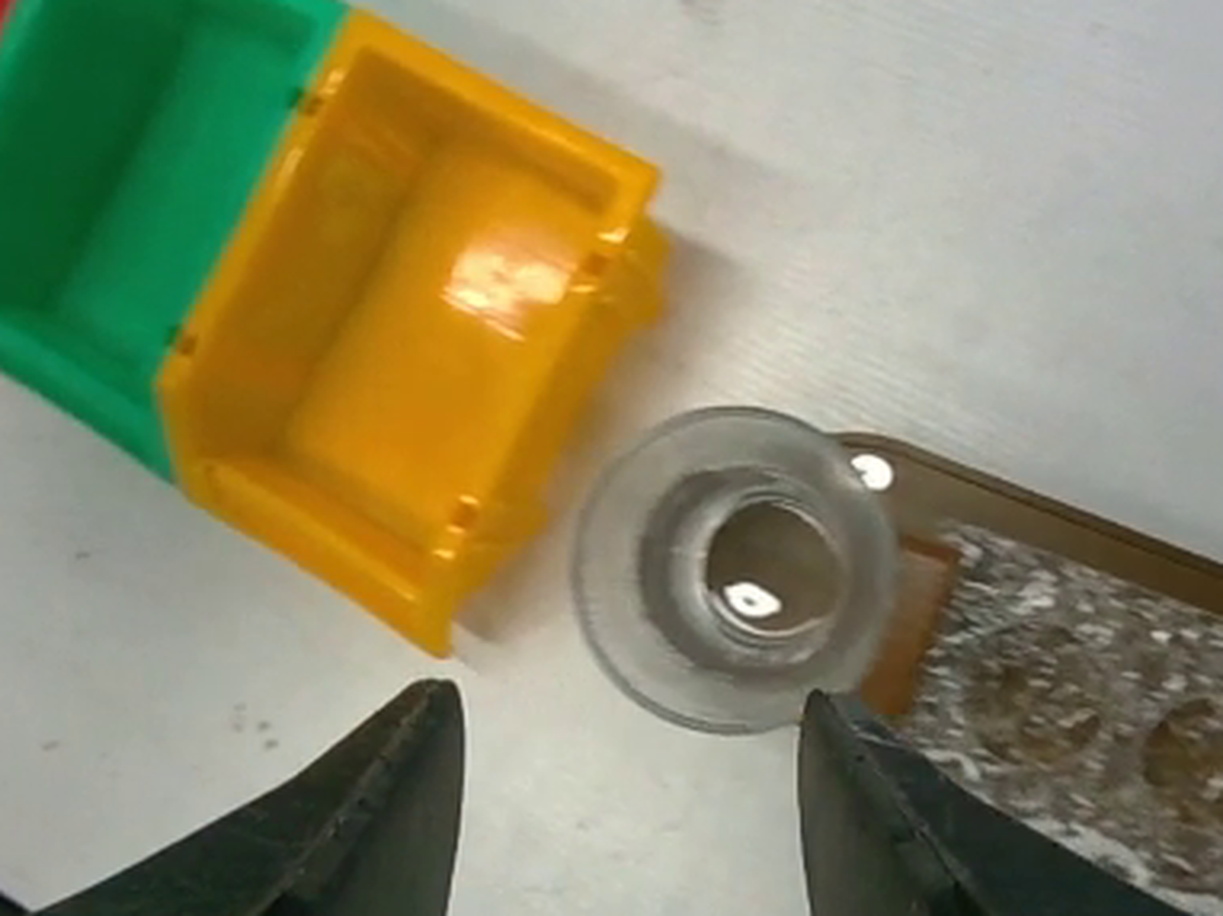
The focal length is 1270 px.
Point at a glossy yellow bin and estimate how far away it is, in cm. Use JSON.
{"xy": [440, 270], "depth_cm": 47.7}
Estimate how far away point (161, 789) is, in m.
0.505
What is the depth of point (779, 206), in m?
0.454
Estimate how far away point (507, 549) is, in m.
0.446
